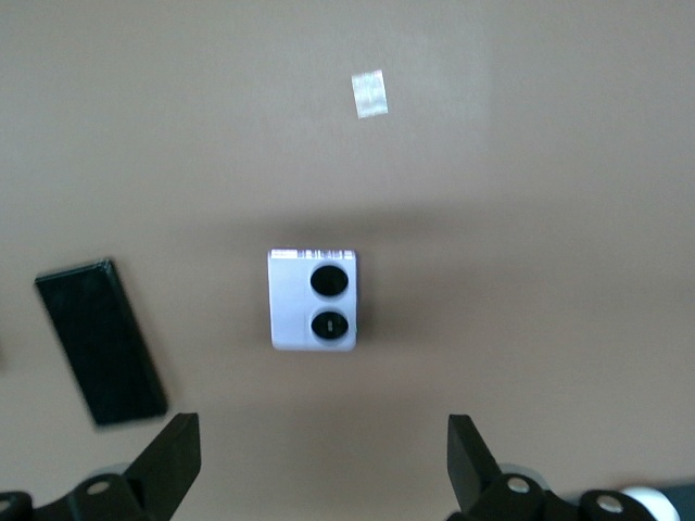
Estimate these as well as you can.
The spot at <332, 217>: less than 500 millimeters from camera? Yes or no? Yes.
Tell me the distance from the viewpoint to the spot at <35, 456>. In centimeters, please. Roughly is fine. 42 centimeters.
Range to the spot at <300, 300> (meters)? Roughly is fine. 0.36 meters.
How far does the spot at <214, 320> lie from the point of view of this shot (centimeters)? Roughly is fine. 38 centimeters.
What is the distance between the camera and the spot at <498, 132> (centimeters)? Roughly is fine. 33 centimeters.
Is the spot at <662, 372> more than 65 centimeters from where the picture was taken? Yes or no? No.
